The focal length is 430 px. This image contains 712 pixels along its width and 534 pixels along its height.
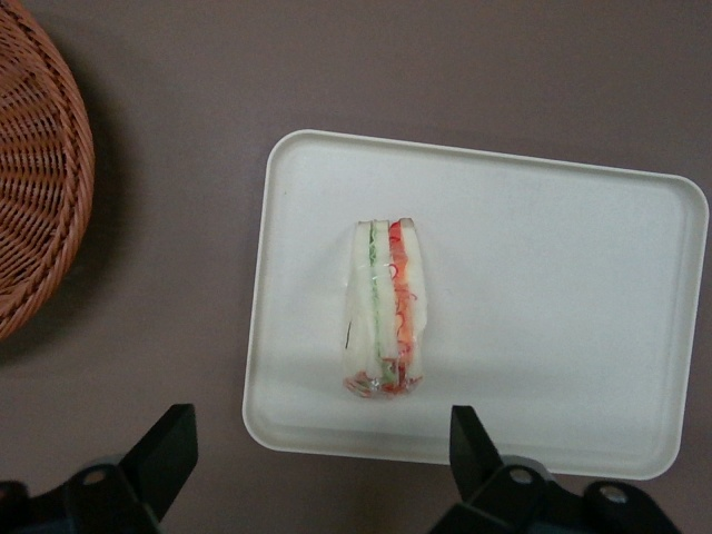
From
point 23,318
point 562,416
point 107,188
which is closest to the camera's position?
point 23,318

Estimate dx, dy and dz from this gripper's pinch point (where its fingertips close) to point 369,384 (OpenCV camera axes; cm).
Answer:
(1.9, 2.1, 12.1)

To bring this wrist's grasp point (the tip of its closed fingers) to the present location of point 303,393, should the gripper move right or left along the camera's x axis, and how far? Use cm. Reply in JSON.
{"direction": "left", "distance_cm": 3.5}

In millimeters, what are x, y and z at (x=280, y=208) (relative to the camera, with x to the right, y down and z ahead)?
(-65, -54, 361)

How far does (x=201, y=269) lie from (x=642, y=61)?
16.50 inches

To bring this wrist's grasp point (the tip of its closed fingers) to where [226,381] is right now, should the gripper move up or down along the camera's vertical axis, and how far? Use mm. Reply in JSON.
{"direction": "down", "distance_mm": 39}

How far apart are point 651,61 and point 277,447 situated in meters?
0.461

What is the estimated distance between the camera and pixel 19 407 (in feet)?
1.171

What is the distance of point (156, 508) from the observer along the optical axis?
119 millimetres

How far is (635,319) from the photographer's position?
379 mm

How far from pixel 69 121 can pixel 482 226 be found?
1.051 feet

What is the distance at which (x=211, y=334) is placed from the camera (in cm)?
36.3

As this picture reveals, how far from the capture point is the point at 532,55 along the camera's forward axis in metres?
0.368

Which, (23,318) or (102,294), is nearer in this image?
(23,318)

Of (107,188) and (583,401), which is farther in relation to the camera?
(583,401)

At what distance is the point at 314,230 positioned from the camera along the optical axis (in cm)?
36.3

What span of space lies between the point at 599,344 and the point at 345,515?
26.8cm

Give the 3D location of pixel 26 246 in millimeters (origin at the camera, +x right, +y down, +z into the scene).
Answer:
(-264, -21, 340)

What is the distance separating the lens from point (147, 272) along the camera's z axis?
358mm

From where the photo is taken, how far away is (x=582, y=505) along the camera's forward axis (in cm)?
9.8

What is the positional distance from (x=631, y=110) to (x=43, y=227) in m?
0.498

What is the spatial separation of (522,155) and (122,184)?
337 millimetres

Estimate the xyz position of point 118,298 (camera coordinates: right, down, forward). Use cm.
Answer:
(-20.0, 2.2, 35.7)

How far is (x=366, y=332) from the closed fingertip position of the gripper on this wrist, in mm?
127

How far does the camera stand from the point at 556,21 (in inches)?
14.50

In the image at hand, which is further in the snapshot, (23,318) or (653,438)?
(653,438)

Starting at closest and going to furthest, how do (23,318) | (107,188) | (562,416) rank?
1. (23,318)
2. (107,188)
3. (562,416)
